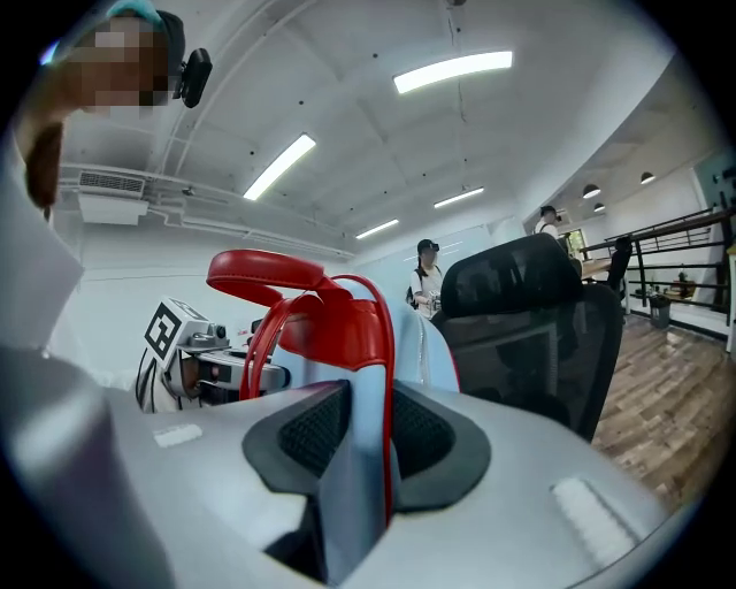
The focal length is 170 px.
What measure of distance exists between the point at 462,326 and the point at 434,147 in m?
4.064

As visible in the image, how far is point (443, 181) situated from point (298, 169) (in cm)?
356.2

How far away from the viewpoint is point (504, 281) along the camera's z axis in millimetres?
369

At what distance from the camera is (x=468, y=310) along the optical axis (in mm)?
450

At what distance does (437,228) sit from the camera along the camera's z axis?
15.898ft

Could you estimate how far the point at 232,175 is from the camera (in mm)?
2144

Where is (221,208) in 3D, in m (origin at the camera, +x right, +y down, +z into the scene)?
(-2.709, -1.586, 2.450)

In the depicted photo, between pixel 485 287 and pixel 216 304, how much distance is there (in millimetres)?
3624

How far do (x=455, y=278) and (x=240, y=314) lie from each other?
11.603 feet

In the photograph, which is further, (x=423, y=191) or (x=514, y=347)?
(x=423, y=191)

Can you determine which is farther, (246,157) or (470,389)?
(246,157)

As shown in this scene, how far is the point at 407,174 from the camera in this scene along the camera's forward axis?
3616 mm

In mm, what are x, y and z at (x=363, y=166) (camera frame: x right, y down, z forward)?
(-88, -2618, 3075)

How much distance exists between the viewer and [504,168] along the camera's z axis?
10.822ft

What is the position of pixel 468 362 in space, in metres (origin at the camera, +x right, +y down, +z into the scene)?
(0.294, 0.200, 0.450)

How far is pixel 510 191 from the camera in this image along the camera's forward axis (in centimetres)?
369.7

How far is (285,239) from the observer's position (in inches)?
139.00

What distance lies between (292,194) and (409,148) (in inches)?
103.77

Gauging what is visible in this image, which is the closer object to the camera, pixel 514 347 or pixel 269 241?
pixel 514 347

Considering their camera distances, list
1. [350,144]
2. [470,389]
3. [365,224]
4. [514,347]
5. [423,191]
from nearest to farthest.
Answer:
[514,347] < [470,389] < [350,144] < [423,191] < [365,224]

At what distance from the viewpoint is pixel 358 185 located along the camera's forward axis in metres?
3.682

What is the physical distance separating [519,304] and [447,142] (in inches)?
161.48

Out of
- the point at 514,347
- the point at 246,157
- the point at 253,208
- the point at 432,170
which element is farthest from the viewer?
the point at 432,170
